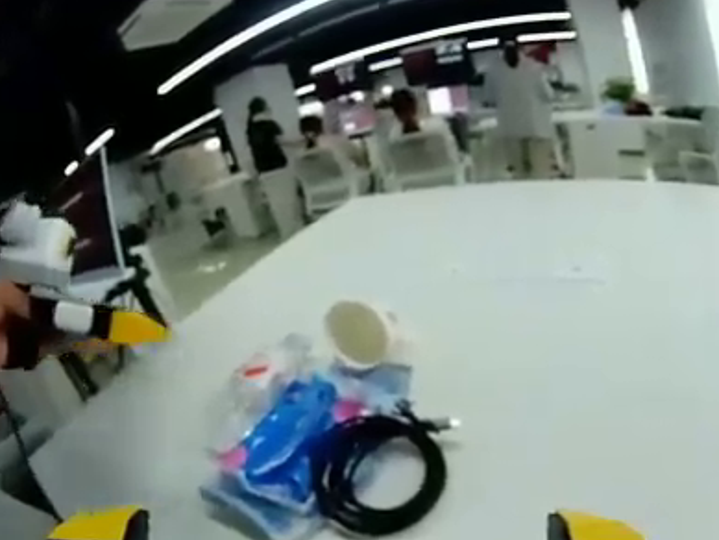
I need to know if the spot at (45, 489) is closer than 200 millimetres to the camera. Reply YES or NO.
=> NO.
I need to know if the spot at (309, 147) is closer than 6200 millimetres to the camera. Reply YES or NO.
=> YES.
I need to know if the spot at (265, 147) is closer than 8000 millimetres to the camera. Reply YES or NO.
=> YES.
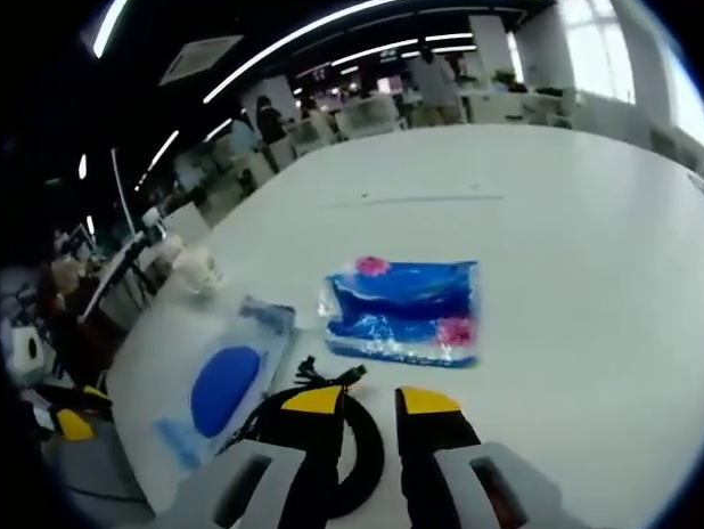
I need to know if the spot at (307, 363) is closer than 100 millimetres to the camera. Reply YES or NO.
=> NO.
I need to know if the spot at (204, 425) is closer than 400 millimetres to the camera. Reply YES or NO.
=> YES.
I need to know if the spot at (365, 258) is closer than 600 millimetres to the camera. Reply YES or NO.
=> YES.
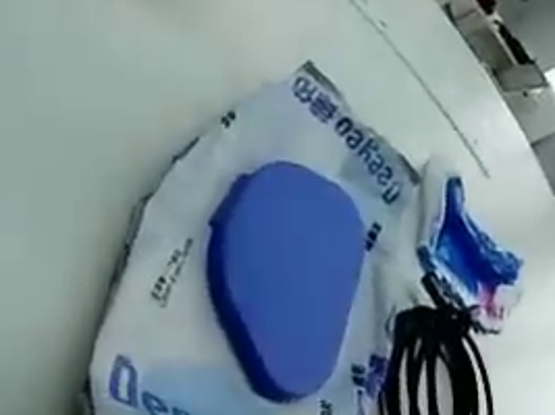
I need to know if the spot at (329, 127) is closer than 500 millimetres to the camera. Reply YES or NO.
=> YES.
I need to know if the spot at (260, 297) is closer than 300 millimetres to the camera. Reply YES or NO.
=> YES.
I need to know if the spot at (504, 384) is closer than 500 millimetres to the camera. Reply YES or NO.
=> YES.
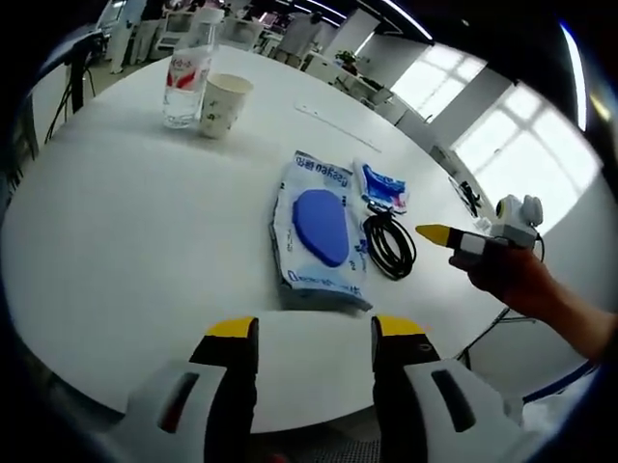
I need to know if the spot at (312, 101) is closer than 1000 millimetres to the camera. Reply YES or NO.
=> YES.
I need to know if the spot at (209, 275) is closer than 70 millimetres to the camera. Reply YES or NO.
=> NO.
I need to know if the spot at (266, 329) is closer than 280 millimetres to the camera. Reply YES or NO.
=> YES.
